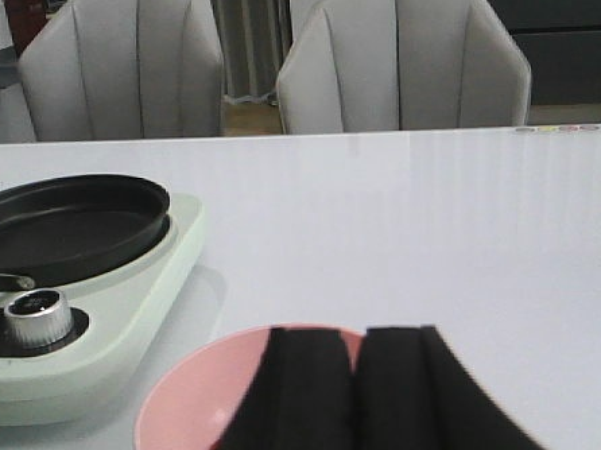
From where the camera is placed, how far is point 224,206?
27.60 inches

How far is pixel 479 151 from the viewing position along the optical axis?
0.82m

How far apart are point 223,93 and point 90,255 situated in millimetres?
1103

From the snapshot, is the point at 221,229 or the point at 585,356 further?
the point at 221,229

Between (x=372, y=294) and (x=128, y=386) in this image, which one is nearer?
(x=128, y=386)

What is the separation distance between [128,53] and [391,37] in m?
0.66

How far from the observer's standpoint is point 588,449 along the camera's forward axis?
352 mm

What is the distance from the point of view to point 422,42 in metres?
1.29

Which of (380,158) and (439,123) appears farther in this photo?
(439,123)

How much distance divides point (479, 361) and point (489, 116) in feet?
2.95

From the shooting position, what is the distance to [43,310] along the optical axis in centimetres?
38.1

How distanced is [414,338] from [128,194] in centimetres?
49.0

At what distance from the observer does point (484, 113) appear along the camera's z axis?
1249mm

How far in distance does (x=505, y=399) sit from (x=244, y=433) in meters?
0.34

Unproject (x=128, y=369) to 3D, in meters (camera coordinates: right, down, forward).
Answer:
(-0.096, 0.081, 0.386)

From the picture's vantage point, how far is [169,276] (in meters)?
0.45

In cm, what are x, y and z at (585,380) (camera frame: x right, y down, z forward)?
(17.7, 9.6, 40.3)

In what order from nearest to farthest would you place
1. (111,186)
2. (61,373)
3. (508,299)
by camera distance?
(61,373)
(508,299)
(111,186)

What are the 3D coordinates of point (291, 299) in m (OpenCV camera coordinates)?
(-0.007, 0.058, 0.518)

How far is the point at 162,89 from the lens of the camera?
5.247ft

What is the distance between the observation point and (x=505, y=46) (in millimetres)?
1196

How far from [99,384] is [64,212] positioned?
23.1 centimetres

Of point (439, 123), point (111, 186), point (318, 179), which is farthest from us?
point (439, 123)
